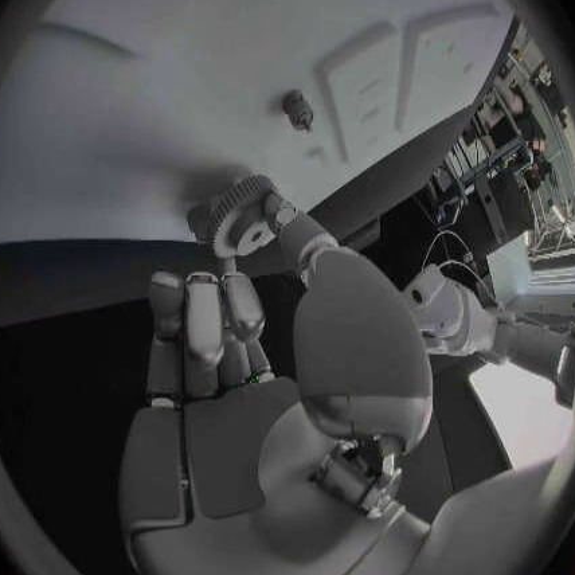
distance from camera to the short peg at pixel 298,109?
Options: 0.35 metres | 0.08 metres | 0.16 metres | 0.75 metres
0.08 metres
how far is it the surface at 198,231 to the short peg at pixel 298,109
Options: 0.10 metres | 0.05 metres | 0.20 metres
0.10 metres
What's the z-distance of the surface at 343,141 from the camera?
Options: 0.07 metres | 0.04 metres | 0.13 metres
0.13 metres
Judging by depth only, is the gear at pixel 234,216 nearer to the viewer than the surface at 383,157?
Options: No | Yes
Yes
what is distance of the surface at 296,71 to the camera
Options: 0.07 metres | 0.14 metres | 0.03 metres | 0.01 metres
0.07 metres
